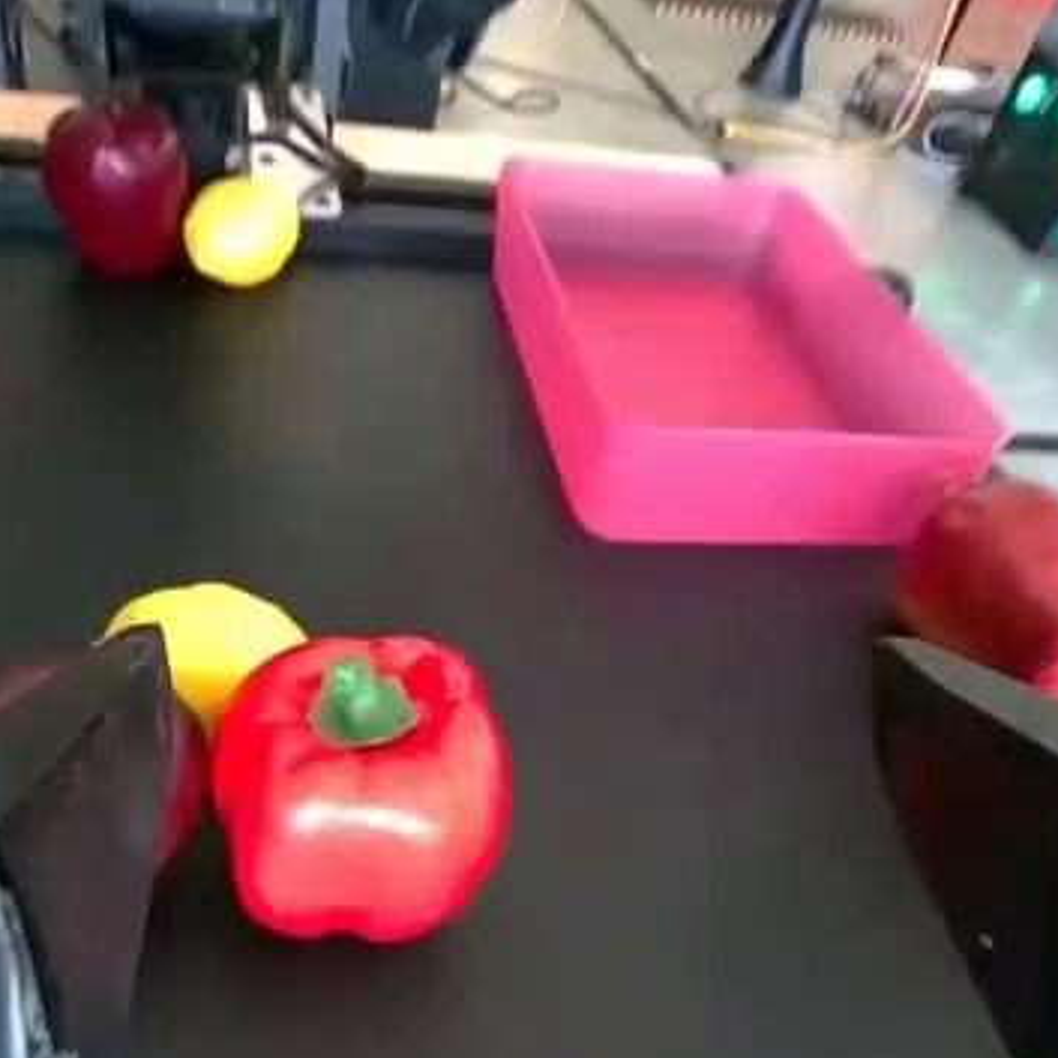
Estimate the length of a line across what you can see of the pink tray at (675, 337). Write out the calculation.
Real size ≈ 20.3 cm
Opposite edges: (521, 351), (950, 356)
Size in pixels = sqrt((950 - 521)^2 + (356 - 351)^2) = 429 px
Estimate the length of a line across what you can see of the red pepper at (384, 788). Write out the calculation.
Real size ≈ 7.5 cm
Opposite edges: (214, 788), (508, 788)
Size in pixels = 508 - 214 = 294 px
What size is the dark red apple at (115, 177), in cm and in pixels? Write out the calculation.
Real size ≈ 8.4 cm
Opposite edges: (115, 97), (115, 274)
Size in pixels = 274 - 97 = 177 px
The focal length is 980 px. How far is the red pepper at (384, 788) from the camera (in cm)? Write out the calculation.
Depth = focal length * real size / size in pixels = 980 * 7.5 / 294 = 25.0 cm
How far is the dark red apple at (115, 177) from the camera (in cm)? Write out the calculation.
Depth = focal length * real size / size in pixels = 980 * 8.4 / 177 = 46.5 cm
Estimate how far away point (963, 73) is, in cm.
371.8
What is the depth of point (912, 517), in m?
0.43
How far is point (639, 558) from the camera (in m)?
0.42
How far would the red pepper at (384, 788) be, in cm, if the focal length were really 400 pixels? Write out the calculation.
Depth = focal length * real size / size in pixels = 400 * 7.5 / 294 = 10.2 cm
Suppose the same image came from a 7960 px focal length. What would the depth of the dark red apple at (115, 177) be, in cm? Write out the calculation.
Depth = focal length * real size / size in pixels = 7960 * 8.4 / 177 = 377.8 cm
